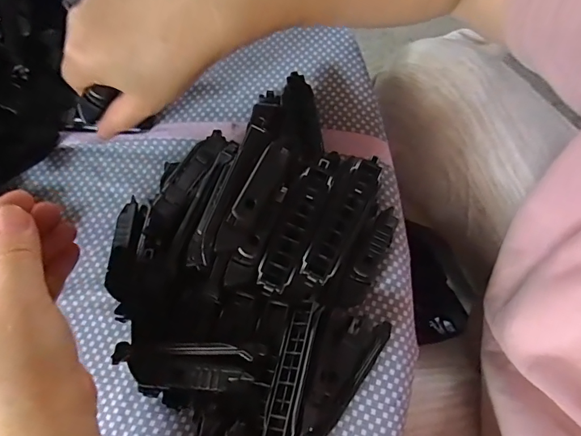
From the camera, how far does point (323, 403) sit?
0.747 feet

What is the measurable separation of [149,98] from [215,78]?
75 millimetres

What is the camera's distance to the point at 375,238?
0.841 ft

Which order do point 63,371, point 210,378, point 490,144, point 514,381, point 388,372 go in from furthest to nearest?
point 490,144 → point 514,381 → point 388,372 → point 210,378 → point 63,371

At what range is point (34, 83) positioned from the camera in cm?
31.4

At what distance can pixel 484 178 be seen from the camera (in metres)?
0.383

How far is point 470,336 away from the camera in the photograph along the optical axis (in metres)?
0.485

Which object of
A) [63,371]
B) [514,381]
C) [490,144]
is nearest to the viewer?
[63,371]

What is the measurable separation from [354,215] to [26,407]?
17.3 cm

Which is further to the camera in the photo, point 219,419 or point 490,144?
point 490,144

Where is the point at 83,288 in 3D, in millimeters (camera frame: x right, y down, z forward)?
(-133, 46, 281)

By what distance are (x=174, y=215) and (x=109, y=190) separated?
0.277ft

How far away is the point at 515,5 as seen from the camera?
0.257m

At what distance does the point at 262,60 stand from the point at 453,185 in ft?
0.673

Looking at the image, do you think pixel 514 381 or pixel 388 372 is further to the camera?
pixel 514 381

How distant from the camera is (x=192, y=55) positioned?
253 mm

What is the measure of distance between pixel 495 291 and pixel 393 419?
15.2cm

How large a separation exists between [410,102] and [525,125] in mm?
102

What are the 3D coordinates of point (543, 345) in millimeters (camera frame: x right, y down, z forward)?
(157, 78, 262)

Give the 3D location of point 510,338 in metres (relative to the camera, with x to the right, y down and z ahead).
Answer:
(0.147, 0.080, 0.283)

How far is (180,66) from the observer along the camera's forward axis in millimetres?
255

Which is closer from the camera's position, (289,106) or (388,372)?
(388,372)

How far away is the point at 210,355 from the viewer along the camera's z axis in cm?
22.0
